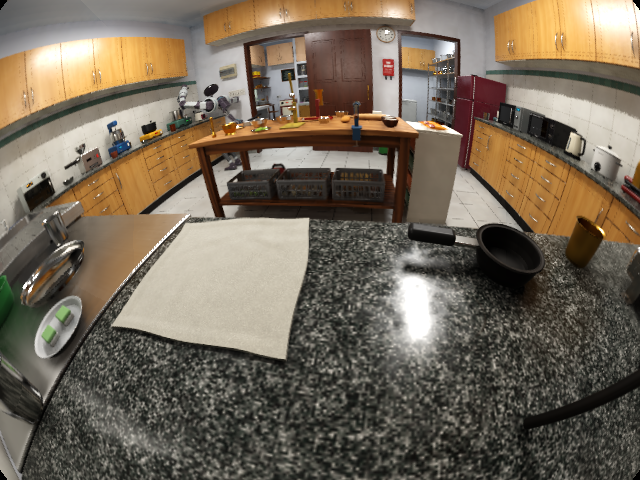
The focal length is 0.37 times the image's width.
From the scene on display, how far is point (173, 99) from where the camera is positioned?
3016mm

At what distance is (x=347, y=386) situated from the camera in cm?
17.1

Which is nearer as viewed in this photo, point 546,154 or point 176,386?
point 176,386

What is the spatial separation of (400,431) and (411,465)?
0.102 ft

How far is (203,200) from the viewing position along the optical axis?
8.530 ft

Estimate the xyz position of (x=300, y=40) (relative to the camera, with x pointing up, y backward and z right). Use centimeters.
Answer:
(567.0, -506.7, -55.4)

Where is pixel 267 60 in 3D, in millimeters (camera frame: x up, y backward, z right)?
(5548, -5759, -1623)

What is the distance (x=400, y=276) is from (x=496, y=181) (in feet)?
9.163

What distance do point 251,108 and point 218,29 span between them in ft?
5.346

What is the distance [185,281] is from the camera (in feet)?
0.910

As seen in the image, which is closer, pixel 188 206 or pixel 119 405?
pixel 119 405

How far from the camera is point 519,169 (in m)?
1.676

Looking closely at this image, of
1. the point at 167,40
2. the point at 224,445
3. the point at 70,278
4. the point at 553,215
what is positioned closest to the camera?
the point at 224,445

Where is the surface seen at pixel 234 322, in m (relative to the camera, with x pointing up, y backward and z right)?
(-0.086, -0.226, -0.089)

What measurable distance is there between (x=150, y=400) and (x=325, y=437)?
0.166 m

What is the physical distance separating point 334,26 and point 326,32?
22.8 cm

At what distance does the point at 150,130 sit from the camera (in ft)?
7.920

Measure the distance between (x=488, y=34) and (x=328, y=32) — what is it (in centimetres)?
265.2

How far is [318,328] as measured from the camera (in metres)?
0.222

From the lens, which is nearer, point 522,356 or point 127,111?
point 522,356

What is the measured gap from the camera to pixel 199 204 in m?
2.518

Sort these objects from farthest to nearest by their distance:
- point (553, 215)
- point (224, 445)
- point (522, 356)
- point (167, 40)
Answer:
point (167, 40) > point (553, 215) > point (522, 356) > point (224, 445)

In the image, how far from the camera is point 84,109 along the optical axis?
4.914ft
